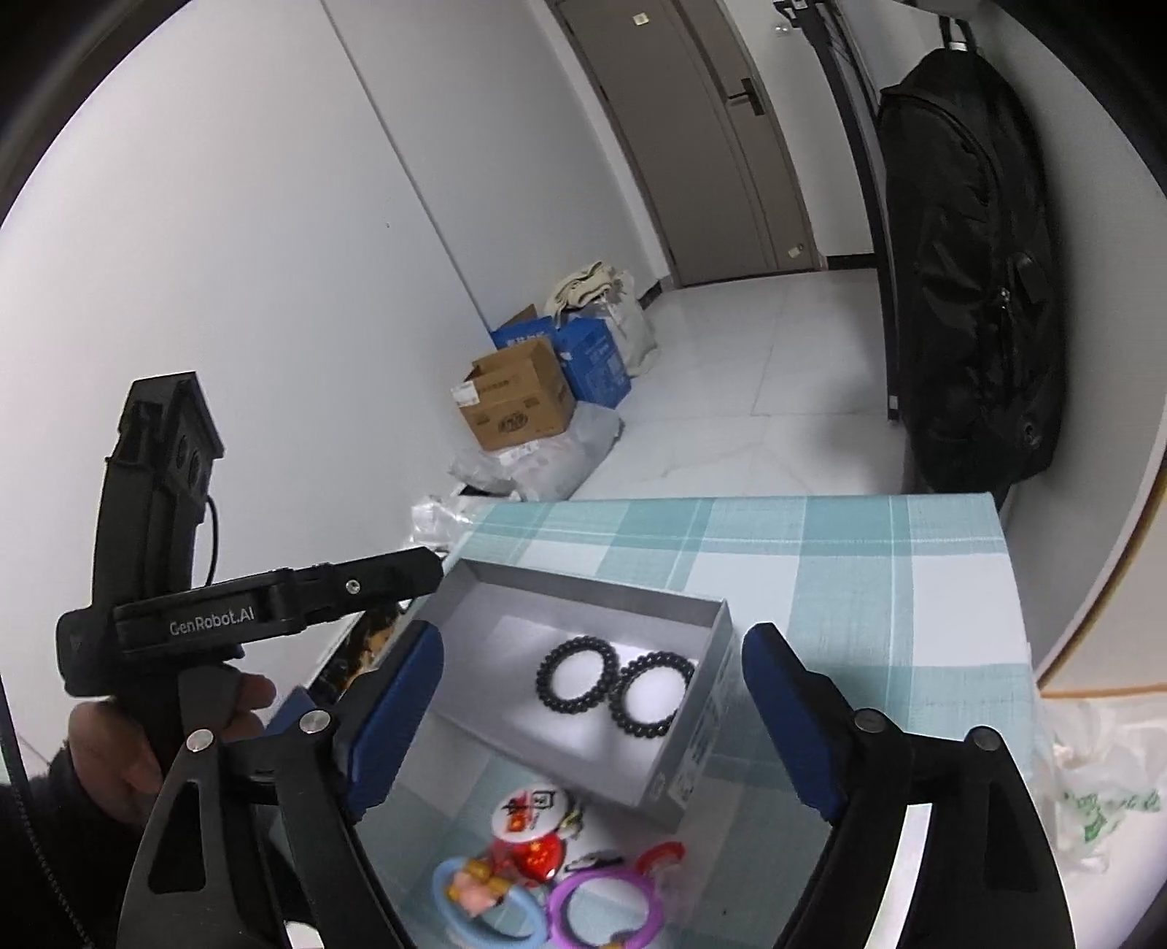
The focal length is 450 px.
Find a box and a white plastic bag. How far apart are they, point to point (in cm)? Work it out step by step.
Box: at (516, 396), depth ≈ 112.1 cm
White plastic bag: at (545, 469), depth ≈ 109.7 cm
Offset across the image ≈ 20.7 cm
Depth offset = 112.1 - 109.7 = 2.4 cm
Total distance = sqrt(offset across the image^2 + depth offset^2) = sqrt(20.7^2 + 2.4^2) = 20.8 cm
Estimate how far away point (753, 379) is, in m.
1.29
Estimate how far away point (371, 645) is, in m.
0.95
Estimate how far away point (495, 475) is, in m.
1.17
